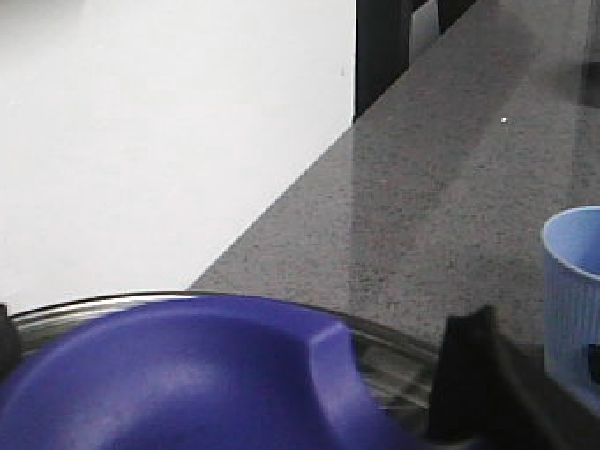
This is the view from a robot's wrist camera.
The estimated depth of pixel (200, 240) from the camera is 632 mm.
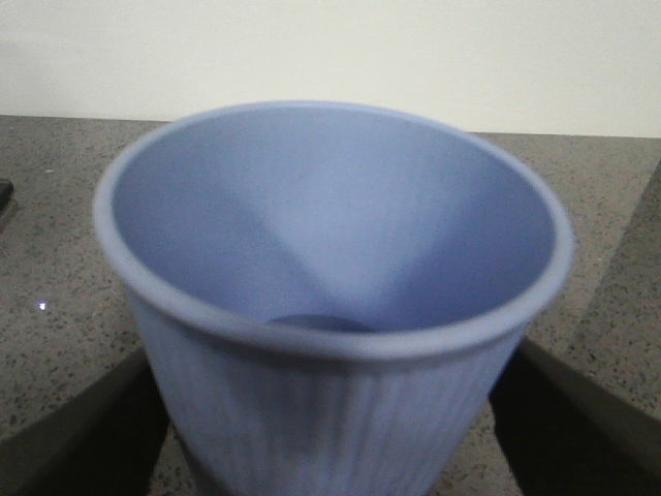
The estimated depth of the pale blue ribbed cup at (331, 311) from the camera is 140 mm.
